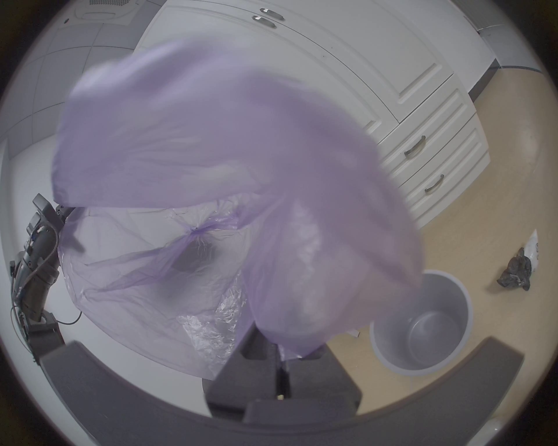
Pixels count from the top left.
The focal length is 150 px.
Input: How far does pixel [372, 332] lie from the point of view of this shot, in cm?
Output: 26.5 centimetres
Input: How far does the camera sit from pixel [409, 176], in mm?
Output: 446 millimetres
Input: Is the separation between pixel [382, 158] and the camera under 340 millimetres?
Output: no
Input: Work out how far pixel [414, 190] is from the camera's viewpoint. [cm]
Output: 46.3 centimetres
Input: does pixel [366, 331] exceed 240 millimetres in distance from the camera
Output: yes
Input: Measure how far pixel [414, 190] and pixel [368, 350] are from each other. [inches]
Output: 24.8 inches
